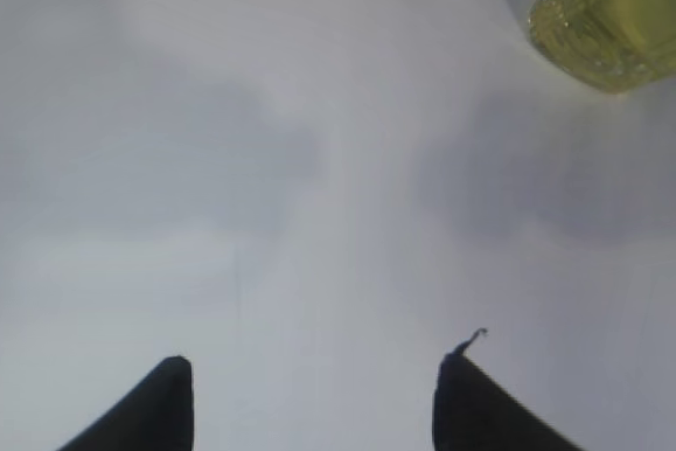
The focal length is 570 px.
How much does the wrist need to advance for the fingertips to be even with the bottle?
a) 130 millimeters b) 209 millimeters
a
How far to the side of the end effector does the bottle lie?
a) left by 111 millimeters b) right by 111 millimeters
b
